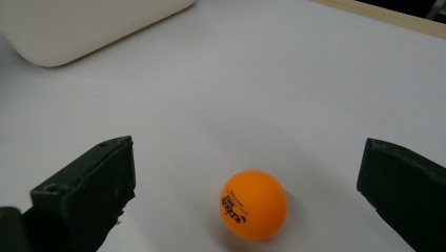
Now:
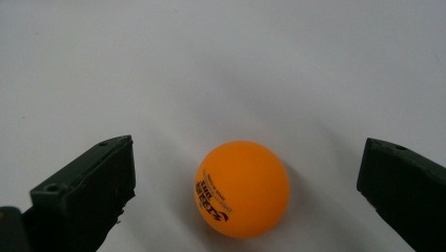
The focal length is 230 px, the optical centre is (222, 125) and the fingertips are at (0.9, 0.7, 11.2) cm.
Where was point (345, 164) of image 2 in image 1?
[332, 189]
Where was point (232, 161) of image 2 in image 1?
[247, 182]
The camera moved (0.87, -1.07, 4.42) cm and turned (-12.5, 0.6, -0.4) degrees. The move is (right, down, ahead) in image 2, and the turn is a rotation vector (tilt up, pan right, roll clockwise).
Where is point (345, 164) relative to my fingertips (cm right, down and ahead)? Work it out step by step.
Same point in image 1: (332, 189)
Lens distortion: small
Corrected for the turn = (332, 189) rotated by (12.5, -0.6, 0.4) degrees = (325, 138)
Disparity in y = 138 − 164 = -26 px
Pixels from centre = 138 − 125 = 13 px
Depth = (focal length × move down − pixels from centre × move ahead) / disparity = (230 × (-1.07) − 13 × 4.42) / (-26) = (-246.1 − 57.46) / (-26) = -303.56 / (-26) = 11.7 cm
Right of the camera = (x − centre x) × depth / focal length = (345 − 222) × 11.7 / 230 = 6.3 cm
Down from the camera = (y − centre y) × depth / focal length = (164 − 125) × 11.7 / 230 = 2.0 cm
From the fingertips = (right, down, depth) − fingertips = (6.3, 2.0, 11.7) − (0.9, 0.7, 11.2) = (5.4, 1.3, 0.5) cm
If I closed now, would that point be between the fingertips? no
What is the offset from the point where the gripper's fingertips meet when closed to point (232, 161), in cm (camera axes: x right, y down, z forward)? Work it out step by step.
Same point in image 1: (247, 182)
Lens distortion: small
Corrected for the turn = (247, 182) rotated by (12.5, -0.6, 0.4) degrees = (244, 131)
Disparity in y = 131 − 161 = -30 px
Pixels from centre = 131 − 125 = 6 px
Depth = (focal length × move down − pixels from centre × move ahead) / disparity = (230 × (-1.07) − 6 × 4.42) / (-30) = (-246.1 − 26.52) / (-30) = -272.62 / (-30) = 9.1 cm
Right of the camera = (x − centre x) × depth / focal length = (232 − 222) × 9.1 / 230 = 0.4 cm
Down from the camera = (y − centre y) × depth / focal length = (161 − 125) × 9.1 / 230 = 1.4 cm
From the fingertips = (right, down, depth) − fingertips = (0.4, 1.4, 9.1) − (0.9, 0.7, 11.2) = (-0.5, 0.7, -2.1) cm
If I closed now, would that point be between the fingertips? yes
